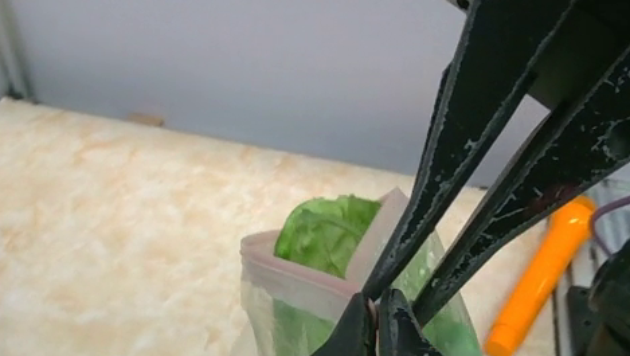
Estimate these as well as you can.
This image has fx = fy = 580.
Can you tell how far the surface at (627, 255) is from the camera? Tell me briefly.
15.6 inches from the camera.
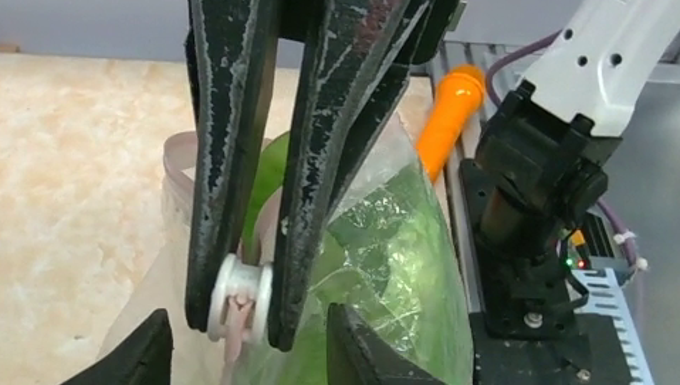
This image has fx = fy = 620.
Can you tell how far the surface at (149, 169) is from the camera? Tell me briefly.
23.1 inches from the camera.
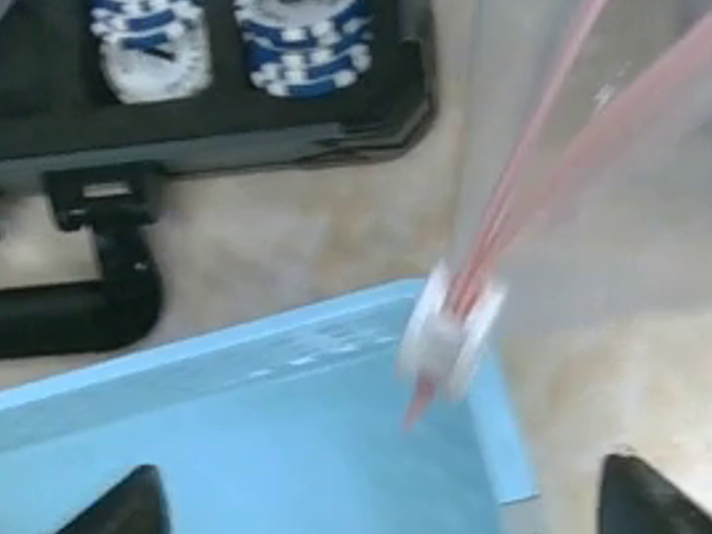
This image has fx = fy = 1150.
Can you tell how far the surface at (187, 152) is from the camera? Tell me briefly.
14.3 inches from the camera.
